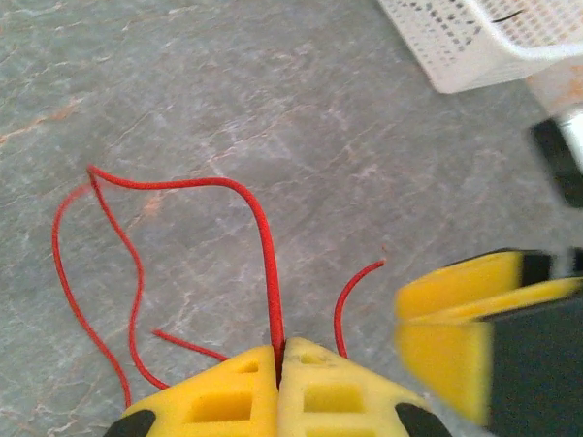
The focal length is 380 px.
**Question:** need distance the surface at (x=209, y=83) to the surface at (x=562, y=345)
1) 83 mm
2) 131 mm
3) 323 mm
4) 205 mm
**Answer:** 3) 323 mm

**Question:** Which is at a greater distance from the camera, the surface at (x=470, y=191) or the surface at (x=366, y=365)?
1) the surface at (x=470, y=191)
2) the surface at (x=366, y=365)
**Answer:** 1) the surface at (x=470, y=191)

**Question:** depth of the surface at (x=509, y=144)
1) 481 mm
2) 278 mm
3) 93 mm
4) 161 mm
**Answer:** 1) 481 mm

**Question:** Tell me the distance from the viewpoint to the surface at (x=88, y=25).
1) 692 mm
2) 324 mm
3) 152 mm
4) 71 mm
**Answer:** 2) 324 mm

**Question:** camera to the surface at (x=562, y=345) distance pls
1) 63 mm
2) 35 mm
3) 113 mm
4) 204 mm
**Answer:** 3) 113 mm

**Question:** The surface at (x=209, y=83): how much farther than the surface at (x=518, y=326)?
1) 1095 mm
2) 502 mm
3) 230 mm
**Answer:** 3) 230 mm

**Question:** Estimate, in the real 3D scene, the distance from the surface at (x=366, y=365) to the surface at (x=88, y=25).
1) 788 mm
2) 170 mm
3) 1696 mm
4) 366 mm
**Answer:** 4) 366 mm

